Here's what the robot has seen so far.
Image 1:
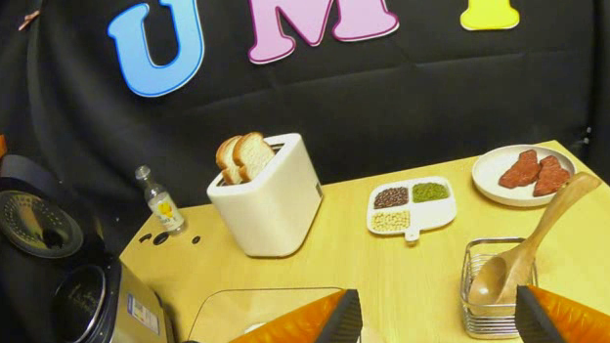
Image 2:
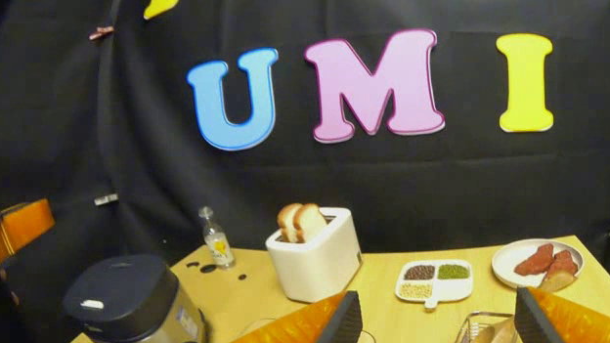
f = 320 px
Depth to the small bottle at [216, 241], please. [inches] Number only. 32
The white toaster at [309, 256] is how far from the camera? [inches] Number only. 23
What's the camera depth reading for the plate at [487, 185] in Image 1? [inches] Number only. 20
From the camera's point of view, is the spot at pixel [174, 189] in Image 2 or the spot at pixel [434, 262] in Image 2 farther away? spot at pixel [174, 189] in Image 2
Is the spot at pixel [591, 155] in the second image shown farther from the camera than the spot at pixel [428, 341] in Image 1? Yes.
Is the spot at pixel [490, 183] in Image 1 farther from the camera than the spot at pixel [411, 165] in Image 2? No.
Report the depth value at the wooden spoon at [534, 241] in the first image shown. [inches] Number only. 9
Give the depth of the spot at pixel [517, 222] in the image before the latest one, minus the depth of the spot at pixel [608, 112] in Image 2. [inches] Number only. -8
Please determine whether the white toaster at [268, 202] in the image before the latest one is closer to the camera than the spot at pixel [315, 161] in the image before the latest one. Yes.
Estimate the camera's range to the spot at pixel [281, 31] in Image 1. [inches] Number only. 26
